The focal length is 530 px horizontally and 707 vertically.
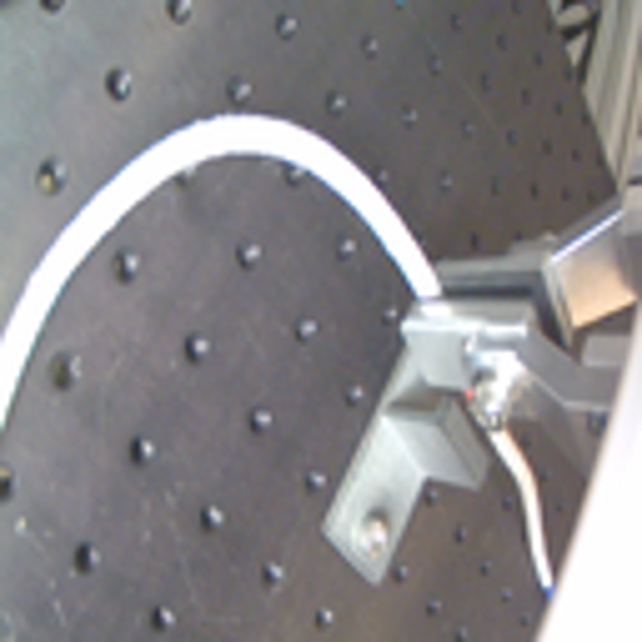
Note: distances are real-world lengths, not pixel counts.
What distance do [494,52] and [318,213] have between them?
12.2 centimetres

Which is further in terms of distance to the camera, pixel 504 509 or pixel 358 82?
pixel 504 509

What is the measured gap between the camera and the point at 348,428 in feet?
0.575

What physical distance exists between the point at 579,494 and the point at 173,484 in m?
0.236

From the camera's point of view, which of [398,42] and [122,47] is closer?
[122,47]

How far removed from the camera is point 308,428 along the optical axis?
0.166 m

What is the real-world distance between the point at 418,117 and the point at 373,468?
0.100 metres

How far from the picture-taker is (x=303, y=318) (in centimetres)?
16.5

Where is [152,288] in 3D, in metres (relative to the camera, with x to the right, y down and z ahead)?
(-0.044, -0.007, 0.137)

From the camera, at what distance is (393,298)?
18.8cm

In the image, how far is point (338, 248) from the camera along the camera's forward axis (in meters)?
0.177

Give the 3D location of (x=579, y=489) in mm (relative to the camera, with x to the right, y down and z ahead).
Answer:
(149, 70, 276)

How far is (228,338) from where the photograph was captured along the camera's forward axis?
0.491ft

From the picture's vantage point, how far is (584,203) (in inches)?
11.01

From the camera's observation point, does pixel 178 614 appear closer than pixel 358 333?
Yes

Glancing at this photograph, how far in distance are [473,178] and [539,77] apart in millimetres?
80

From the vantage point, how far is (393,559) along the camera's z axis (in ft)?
0.617

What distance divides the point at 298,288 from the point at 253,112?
0.140ft

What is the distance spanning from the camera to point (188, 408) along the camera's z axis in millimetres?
142

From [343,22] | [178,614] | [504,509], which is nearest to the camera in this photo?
[178,614]

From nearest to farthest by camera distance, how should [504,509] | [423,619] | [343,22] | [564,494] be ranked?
[343,22] < [423,619] < [504,509] < [564,494]

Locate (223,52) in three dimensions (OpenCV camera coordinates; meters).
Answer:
(-0.028, -0.060, 0.148)

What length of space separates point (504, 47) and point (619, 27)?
25.8cm
